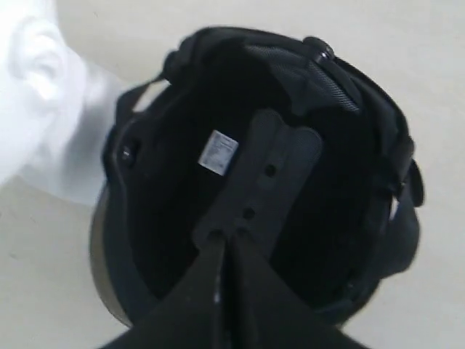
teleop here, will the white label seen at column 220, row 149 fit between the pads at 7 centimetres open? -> yes
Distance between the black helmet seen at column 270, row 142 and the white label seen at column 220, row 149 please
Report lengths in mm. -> Estimated: 53 millimetres.
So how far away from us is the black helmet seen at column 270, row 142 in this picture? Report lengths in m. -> I'd say 0.376 metres.
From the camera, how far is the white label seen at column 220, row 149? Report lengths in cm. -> Looks like 37.5 centimetres.
